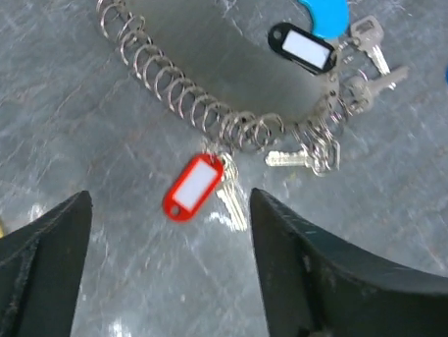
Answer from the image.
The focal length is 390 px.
The width across the red-tagged key at (202, 175) works out to 0.021 meters.
From the viewpoint of this photo, the red-tagged key at (202, 175) is 0.244 meters away.
Based on the photo, the length of the red-tagged key at (202, 175) is estimated at 0.048 meters.
